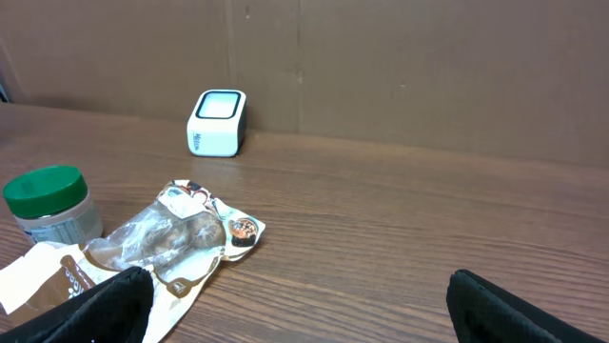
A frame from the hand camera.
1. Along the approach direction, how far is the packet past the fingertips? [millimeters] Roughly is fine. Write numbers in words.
one hundred ninety-eight millimetres
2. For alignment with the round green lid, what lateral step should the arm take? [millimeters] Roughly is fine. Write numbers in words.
two hundred fifty-four millimetres to the left
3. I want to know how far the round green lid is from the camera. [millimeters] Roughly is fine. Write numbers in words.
two hundred ninety-nine millimetres
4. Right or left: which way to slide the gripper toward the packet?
left
